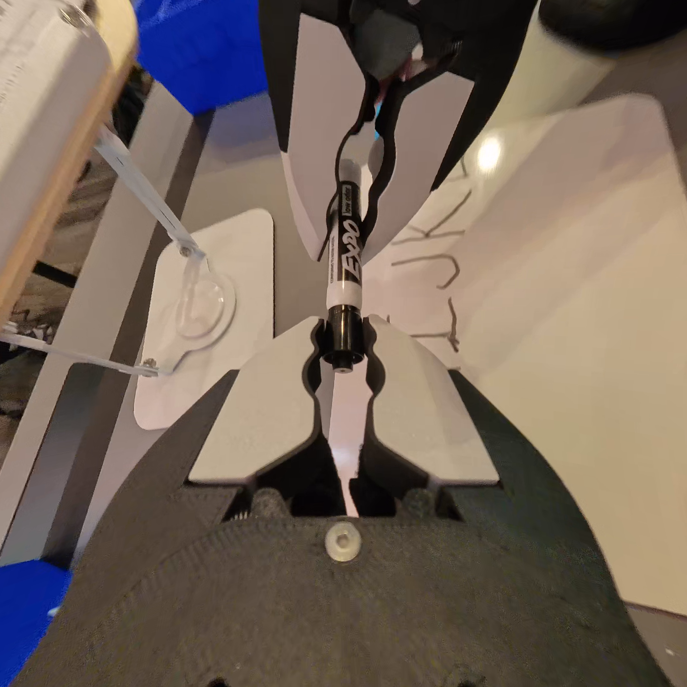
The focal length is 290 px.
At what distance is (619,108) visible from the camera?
0.21 meters

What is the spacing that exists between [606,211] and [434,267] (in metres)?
0.12

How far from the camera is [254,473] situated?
64 mm

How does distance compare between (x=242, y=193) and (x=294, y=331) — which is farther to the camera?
(x=242, y=193)

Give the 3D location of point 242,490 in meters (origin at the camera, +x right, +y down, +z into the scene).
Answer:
(-0.022, 0.031, 0.061)

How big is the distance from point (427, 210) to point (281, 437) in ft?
0.78

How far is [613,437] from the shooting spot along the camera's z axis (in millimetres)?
161

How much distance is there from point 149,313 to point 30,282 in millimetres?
2770

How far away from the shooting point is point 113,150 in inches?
7.98

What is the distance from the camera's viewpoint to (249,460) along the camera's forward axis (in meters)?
0.07

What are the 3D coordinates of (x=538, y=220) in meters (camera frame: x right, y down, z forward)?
(0.142, -0.090, 0.211)

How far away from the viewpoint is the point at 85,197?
7.428 feet

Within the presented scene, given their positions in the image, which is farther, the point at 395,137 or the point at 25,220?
the point at 25,220

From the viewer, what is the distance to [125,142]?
1.90 meters

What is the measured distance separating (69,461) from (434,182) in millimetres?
438

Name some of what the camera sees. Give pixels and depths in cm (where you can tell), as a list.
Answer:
- clear suction mount (208, 297)
- whiteboard (557, 334): 18.5 cm
- black-and-white dry-erase marker (344, 253): 13.4 cm

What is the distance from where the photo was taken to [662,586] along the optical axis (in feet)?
0.46

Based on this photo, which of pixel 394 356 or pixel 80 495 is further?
pixel 80 495
